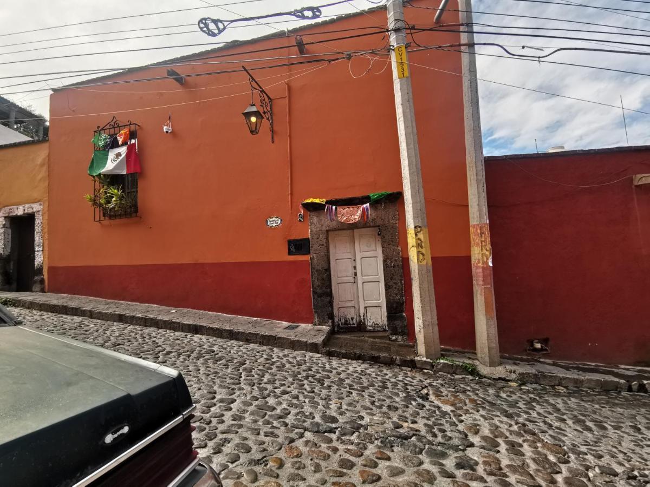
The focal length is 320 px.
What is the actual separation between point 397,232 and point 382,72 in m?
3.14

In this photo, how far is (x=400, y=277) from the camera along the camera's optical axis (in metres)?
5.84

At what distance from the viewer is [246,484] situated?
6.75 ft

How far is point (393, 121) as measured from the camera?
19.9 feet

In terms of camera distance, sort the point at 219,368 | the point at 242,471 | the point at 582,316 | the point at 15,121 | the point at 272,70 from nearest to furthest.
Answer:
the point at 242,471 → the point at 219,368 → the point at 582,316 → the point at 272,70 → the point at 15,121

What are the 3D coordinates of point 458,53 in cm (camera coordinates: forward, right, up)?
(580, 245, 350)

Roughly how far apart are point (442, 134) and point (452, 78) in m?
1.05

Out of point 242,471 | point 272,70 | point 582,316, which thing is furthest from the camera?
point 272,70

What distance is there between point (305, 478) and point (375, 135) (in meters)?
5.55

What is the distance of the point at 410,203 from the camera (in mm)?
4809

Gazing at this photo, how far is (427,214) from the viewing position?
5.78m

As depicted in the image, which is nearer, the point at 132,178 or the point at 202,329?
the point at 202,329

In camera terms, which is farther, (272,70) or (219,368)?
(272,70)

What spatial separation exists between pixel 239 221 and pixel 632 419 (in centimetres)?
666

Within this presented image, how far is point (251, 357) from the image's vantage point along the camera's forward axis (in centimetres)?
461

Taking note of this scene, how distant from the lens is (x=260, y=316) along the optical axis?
6.50m

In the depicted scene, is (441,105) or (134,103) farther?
(134,103)

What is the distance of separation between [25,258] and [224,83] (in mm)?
7482

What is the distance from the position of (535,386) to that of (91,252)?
9519 millimetres

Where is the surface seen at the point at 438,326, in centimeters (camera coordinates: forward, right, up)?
(561, 202, -148)

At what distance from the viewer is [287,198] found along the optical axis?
649cm

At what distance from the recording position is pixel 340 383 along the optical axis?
3906mm

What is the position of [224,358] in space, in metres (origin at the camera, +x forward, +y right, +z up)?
(4.47, -1.42, -1.63)
